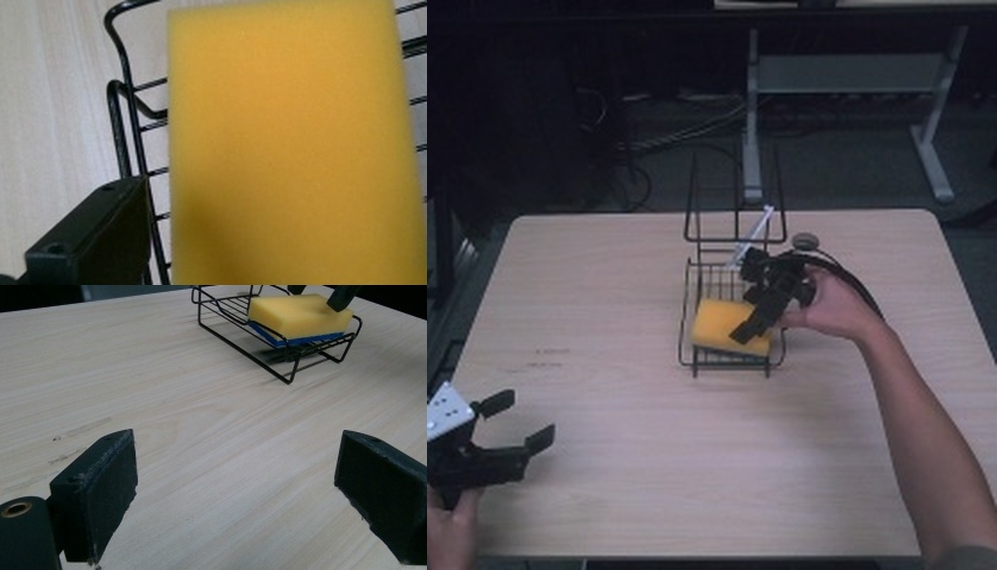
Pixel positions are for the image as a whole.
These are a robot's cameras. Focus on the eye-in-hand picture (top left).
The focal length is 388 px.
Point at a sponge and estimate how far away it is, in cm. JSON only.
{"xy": [298, 177], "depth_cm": 10.6}
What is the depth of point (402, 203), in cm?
10.2
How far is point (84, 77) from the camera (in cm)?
19.6
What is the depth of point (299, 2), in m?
0.115
